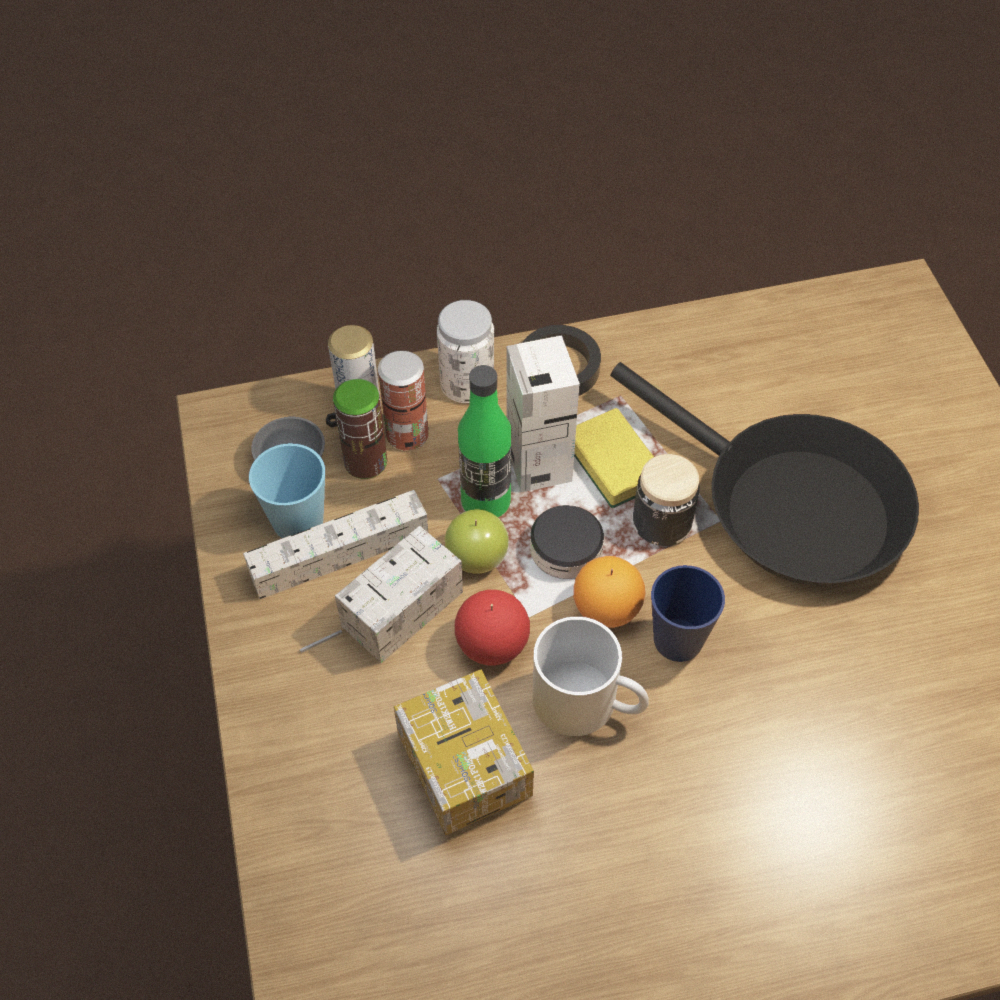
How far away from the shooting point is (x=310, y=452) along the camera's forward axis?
150.1 cm

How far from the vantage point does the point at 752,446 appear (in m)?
1.59

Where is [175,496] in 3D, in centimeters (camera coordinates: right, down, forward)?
(-64.8, -0.7, 261.2)

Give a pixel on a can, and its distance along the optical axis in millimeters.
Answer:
(360,428), 1508 millimeters

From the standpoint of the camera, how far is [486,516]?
1485 mm

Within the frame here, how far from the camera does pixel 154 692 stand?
2367 mm

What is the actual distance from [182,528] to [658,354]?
1222 mm

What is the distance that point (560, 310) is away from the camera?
289.3 cm

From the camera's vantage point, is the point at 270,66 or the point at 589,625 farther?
the point at 270,66

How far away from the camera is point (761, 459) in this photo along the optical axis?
5.262 feet

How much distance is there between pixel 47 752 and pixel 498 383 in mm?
1171

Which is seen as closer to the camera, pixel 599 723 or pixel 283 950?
pixel 283 950

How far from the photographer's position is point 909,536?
58.77 inches

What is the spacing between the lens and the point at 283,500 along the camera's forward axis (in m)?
1.56

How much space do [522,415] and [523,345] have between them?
80mm

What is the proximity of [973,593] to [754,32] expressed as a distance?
2373mm

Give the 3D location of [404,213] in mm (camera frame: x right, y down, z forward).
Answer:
(-224, -673, 3069)

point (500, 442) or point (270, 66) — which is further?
point (270, 66)

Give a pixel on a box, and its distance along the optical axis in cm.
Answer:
[541, 412], 146.2 cm
